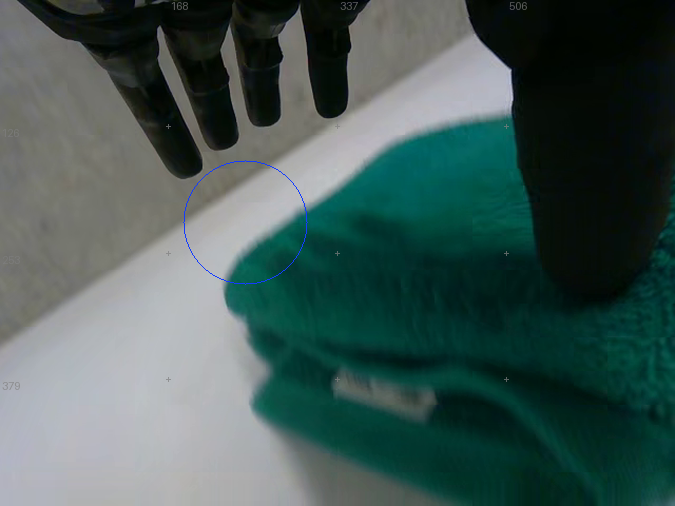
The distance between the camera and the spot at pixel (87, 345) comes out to forty-four centimetres.
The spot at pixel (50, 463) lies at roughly thirty-three centimetres from the camera.
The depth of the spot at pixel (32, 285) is fifty-six centimetres.
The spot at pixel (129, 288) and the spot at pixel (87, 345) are nine centimetres apart.
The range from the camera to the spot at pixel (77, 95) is fifty-four centimetres.
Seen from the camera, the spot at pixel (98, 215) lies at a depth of fifty-eight centimetres.
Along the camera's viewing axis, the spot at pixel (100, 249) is fifty-nine centimetres out.
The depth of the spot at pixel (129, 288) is fifty-two centimetres.
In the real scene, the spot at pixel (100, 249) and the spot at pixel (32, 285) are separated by ten centimetres, point to point.
